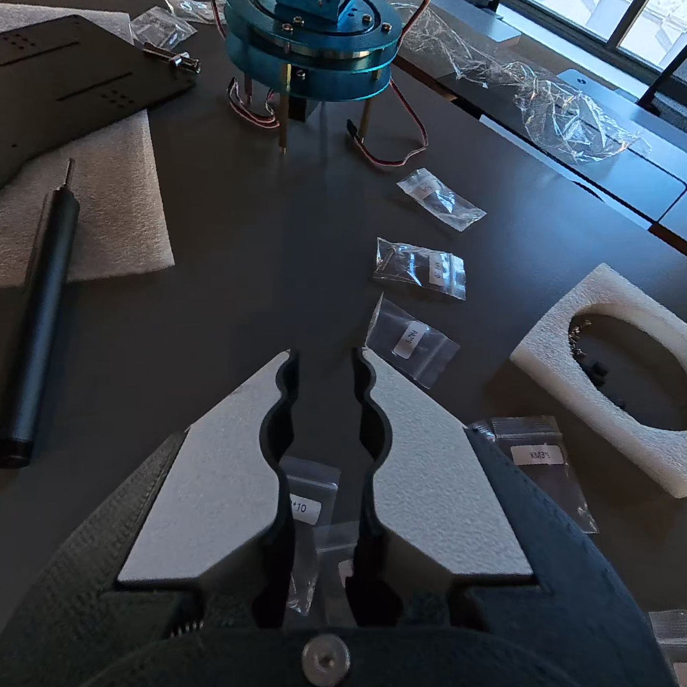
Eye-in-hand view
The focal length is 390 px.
I want to know how far the spot at (642, 206) is from the camera. Use centimetres. Tell me briefly. -> About 37.7 centimeters.
Need the farther of the dark screwdriver at (37, 319) and the dark table at (219, 314) from the camera. Tell me briefly. -> The dark table, by depth.
Are the camera and the spot at (254, 406) less than 5 centimeters apart? True or false? -> false
Report the depth value at the white foam block at (634, 405). Use centimetres. Tell me briefly. -> Roughly 24.2 centimeters.
Estimate the distance from the camera to the spot at (83, 75). Use centimetres. Tell me briefly. -> Roughly 31.5 centimeters.
Report the depth difference of the spot at (686, 252) with respect to the spot at (293, 665). Use centimetres. Tell me briefly. -> Around 31.8 centimeters, I think.
what is distance of the spot at (544, 45) to the camera
Use centimetres. Tell me briefly. -> Roughly 276.9 centimeters from the viewpoint.
